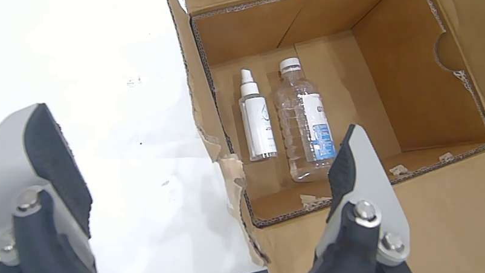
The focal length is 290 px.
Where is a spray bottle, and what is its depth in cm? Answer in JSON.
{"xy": [256, 118], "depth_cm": 41.6}
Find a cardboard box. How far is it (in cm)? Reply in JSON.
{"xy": [432, 227], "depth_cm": 25.9}
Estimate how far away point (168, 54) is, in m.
0.48
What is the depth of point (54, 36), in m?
0.47
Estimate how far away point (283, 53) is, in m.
0.48
